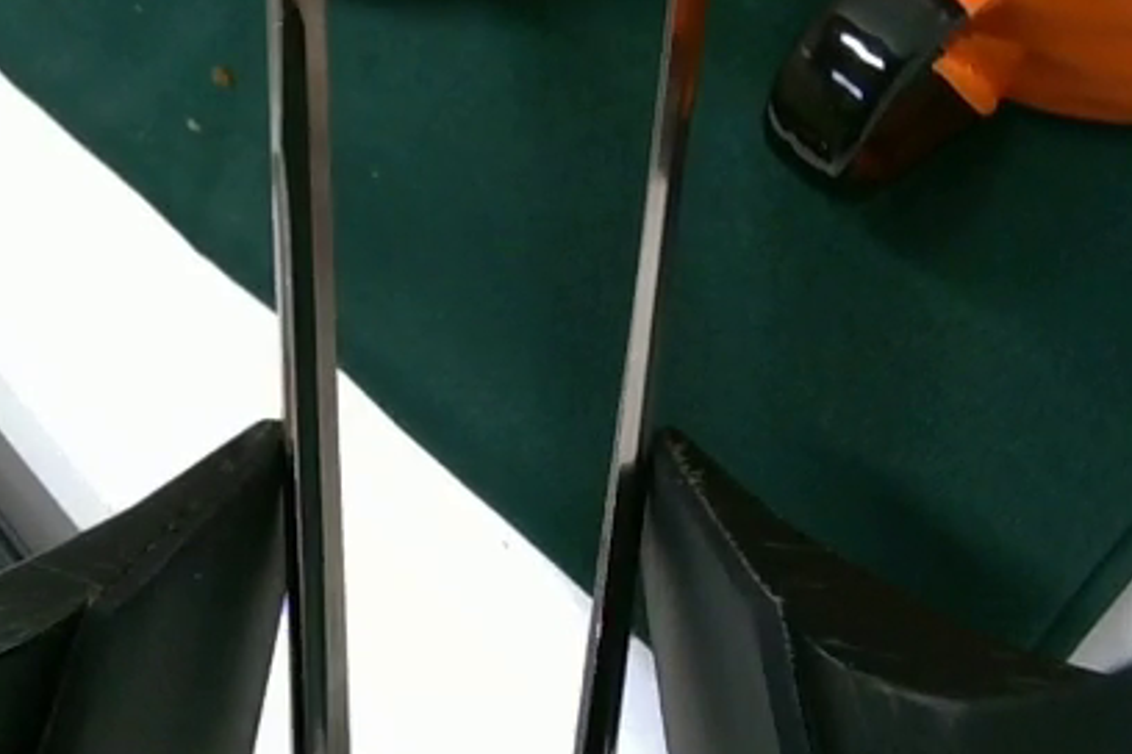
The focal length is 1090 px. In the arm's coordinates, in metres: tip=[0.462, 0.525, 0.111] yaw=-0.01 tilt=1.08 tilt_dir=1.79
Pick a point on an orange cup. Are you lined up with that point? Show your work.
Orange cup: at (1113, 15)
Spot straight below the gripper: (622, 462)
Offset right in the image ≈ 0.083 m
Offset up in the image ≈ 0.052 m
Image right, in the arm's axes = (cos(yaw), sin(yaw)) = (cos(-0.01), sin(-0.01)) = (1.000, -0.010)
Image up, in the arm's axes = (-sin(yaw), cos(yaw)) = (0.010, 1.000)
Move = offset right * image right + offset up * image up = 0.083 * (1.000, -0.010) + 0.052 * (0.010, 1.000) = (0.084, 0.051) m
Target = tip + move = (0.462, 0.525) + (0.084, 0.051) = (0.546, 0.576) m
Distance to move = sqrt(0.084^2 + 0.051^2) = 0.098 m
Lined up (within 0.02 m)? 0.098 >= 0.02, so no
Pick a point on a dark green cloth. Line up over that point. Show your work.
Dark green cloth: at (986, 375)
Spot straight below the gripper: (622, 462)
Offset right in the image ≈ 0.066 m
Offset up in the image ≈ 0.015 m
Image right, in the arm's axes = (cos(yaw), sin(yaw)) = (cos(-0.01), sin(-0.01)) = (1.000, -0.010)
Image up, in the arm's axes = (-sin(yaw), cos(yaw)) = (0.010, 1.000)
Move = offset right * image right + offset up * image up = 0.066 * (1.000, -0.010) + 0.015 * (0.010, 1.000) = (0.066, 0.014) m
Target = tip + move = (0.462, 0.525) + (0.066, 0.014) = (0.528, 0.539) m
Distance to move = sqrt(0.066^2 + 0.014^2) = 0.067 m
Lined up to begin with (within 0.02 m)? 0.067 >= 0.02, so no
